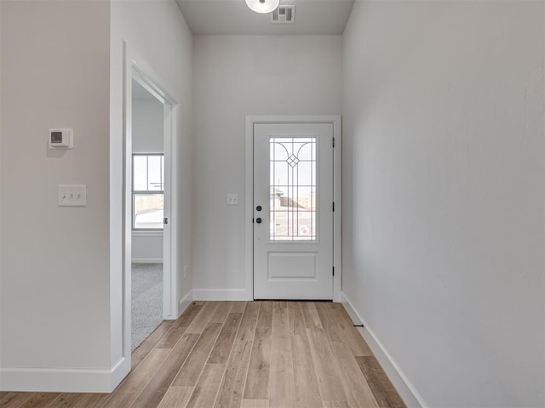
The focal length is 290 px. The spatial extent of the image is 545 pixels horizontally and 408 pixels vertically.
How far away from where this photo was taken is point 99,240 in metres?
1.74

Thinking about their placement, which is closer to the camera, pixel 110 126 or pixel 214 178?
pixel 110 126

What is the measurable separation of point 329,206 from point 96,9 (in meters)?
2.56

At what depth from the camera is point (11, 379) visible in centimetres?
175

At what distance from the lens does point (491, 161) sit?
0.99m

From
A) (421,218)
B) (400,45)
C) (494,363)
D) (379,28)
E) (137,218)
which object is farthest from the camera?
(137,218)

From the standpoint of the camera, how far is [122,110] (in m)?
1.87

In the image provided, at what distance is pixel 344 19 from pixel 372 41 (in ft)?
3.26

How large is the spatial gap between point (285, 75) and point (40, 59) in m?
2.26

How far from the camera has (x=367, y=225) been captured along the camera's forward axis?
2412 mm

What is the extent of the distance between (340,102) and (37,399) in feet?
11.5

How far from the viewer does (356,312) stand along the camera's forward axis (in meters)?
2.68

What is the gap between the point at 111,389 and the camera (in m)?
1.73

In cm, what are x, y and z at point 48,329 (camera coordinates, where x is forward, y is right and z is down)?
(175, -133, 74)

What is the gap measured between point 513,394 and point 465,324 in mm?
256

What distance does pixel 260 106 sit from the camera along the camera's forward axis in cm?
331

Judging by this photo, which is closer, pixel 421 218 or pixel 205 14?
pixel 421 218

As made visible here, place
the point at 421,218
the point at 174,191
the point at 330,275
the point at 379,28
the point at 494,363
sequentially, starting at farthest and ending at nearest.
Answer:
the point at 330,275 → the point at 174,191 → the point at 379,28 → the point at 421,218 → the point at 494,363

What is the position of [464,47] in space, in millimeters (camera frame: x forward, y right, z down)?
(1145, 746, -610)

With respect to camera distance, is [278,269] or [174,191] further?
[278,269]

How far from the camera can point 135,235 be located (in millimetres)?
5457

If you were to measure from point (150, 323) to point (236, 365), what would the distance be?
1.12m

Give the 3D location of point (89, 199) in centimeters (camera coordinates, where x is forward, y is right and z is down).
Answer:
(174, -108, -3)
